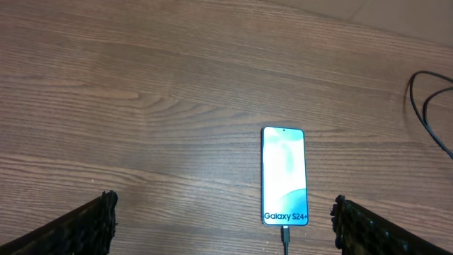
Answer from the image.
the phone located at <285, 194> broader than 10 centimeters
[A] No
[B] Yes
A
